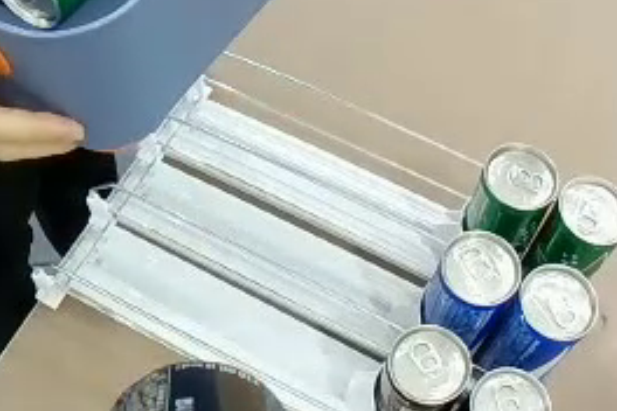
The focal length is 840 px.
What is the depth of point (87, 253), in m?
0.675
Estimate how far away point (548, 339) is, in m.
0.486
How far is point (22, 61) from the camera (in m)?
0.380
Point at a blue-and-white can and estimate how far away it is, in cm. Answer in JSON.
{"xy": [477, 274], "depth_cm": 50.1}
